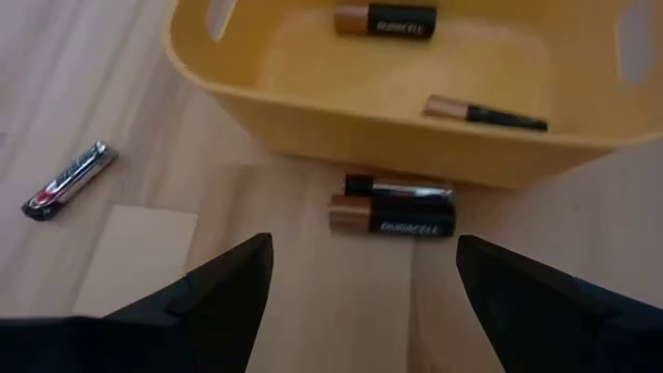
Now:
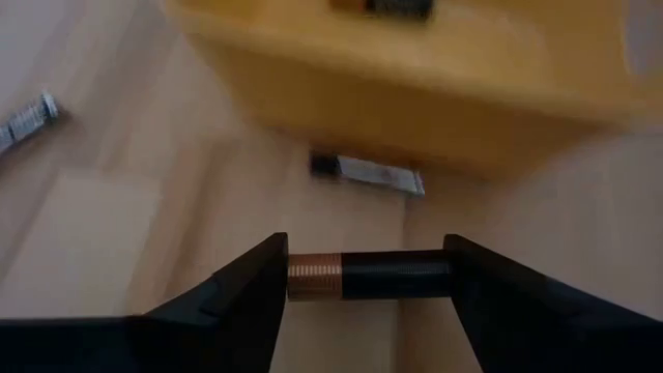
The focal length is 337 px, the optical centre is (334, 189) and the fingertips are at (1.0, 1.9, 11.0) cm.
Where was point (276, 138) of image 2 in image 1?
[294, 163]
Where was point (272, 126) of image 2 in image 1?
[291, 155]
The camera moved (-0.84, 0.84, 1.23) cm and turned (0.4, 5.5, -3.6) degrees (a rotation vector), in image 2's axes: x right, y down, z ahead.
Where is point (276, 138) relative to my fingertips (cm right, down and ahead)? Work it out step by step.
Match in image 1: (294, 163)
Lens distortion: small
With the camera's turn undone = (294, 163) rotated by (-0.4, -5.5, 3.6) degrees = (262, 161)
Disparity in y = 161 - 138 = 23 px
Pixels from centre = 161 - 189 = -28 px
Depth = (focal length * move down - pixels from centre * move ahead) / disparity = (337 * 0.84 - (-28) * 1.23) / 23 = (283.08 - (-34.44)) / 23 = 317.52 / 23 = 13.8 cm
Right of the camera = (x - centre x) * depth / focal length = (276 - 334) * 13.8 / 337 = -2.4 cm
Down from the camera = (y - centre y) * depth / focal length = (138 - 189) * 13.8 / 337 = -2.1 cm
From the fingertips = (right, down, depth) - fingertips = (-2.4, -2.1, 13.8) - (1.0, 1.9, 11.0) = (-3.4, -4.0, 2.8) cm
Between the fingers? no
